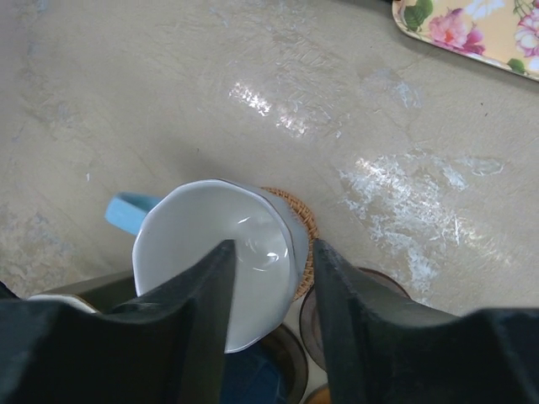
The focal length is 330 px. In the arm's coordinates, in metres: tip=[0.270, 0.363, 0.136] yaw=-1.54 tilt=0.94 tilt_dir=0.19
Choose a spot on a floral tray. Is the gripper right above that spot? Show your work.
Floral tray: pixel (494, 33)
Where the gripper would land: (306, 236)
Error right in the image ≈ 0.137 m
Error up in the image ≈ 0.146 m
Image right, in the arm's axes = (cos(yaw), sin(yaw)) = (cos(-1.54), sin(-1.54)) = (0.031, -1.000)
Image up, in the arm's axes = (-sin(yaw), cos(yaw)) = (1.000, 0.031)
Move = error right × image right + error up × image up = 0.137 × (0.031, -1.000) + 0.146 × (1.000, 0.031) = (0.150, -0.132) m
Target = tip + move = (0.270, 0.363) + (0.150, -0.132) = (0.420, 0.231) m
Distance to move = √(0.150² + (-0.132)²) = 0.200 m
Lined up (within 0.02 m)? 0.200 ≥ 0.02, so no
